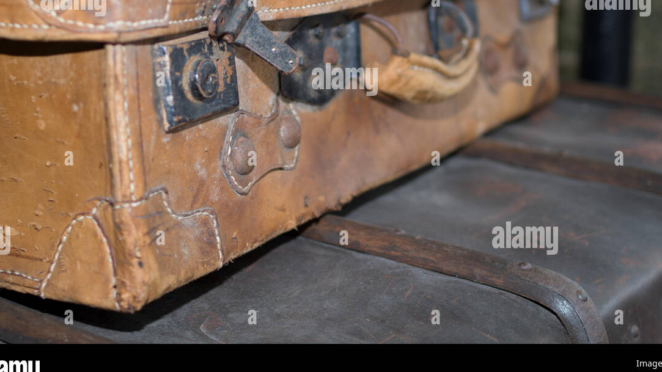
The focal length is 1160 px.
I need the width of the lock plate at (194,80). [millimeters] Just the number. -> 65
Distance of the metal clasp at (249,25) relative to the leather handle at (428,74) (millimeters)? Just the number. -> 201
